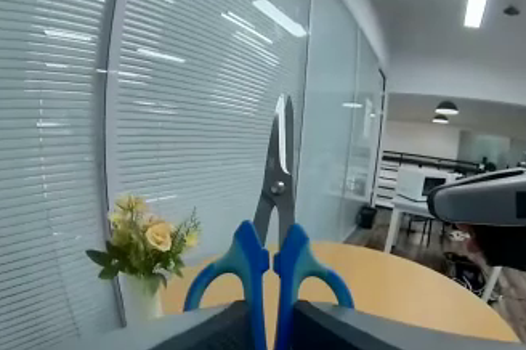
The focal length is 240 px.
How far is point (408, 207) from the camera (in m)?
1.66
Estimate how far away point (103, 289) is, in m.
0.63
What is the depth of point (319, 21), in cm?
141.7
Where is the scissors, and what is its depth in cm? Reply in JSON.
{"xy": [247, 259], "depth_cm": 11.5}
